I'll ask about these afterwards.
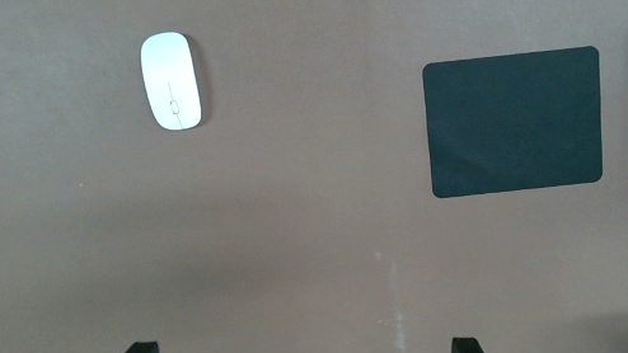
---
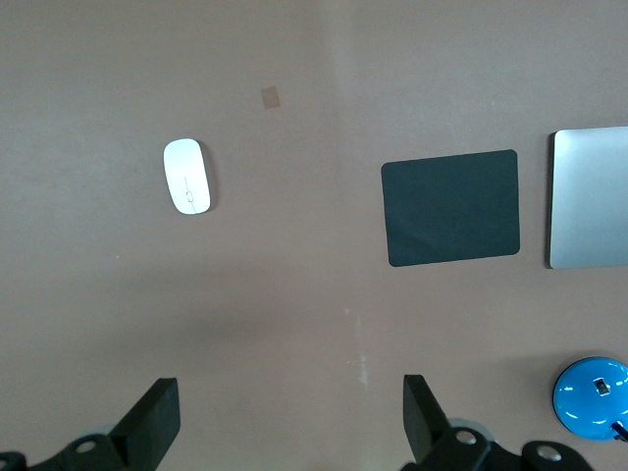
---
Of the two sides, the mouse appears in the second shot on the left.
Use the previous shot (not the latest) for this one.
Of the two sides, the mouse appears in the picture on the left.
